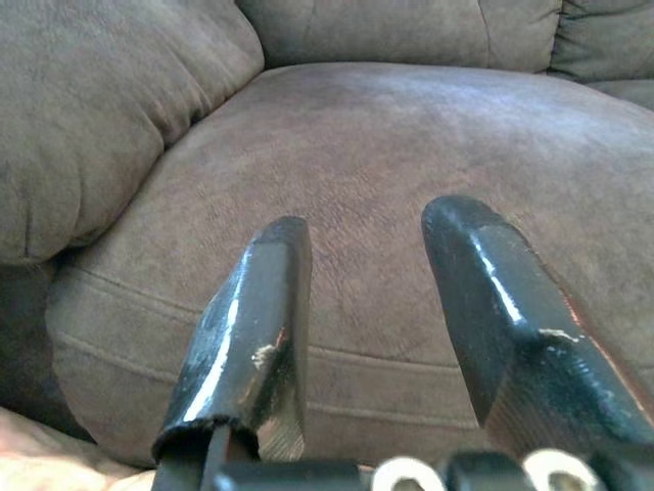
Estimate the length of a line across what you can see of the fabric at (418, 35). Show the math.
Actual size ≈ 44.2 cm
Opposite edges: (260, 35), (553, 35)
Size in pixels = 553 - 260 = 293 px
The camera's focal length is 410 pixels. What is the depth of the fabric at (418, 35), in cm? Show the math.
Depth = focal length × actual size / size in pixels = 410 × 44.2 / 293 = 61.8 cm
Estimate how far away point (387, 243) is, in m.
0.244
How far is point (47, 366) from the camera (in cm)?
27.1
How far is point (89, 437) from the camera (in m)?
0.295
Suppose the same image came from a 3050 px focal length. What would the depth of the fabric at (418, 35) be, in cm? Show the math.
Depth = focal length × actual size / size in pixels = 3050 × 44.2 / 293 = 460.1 cm
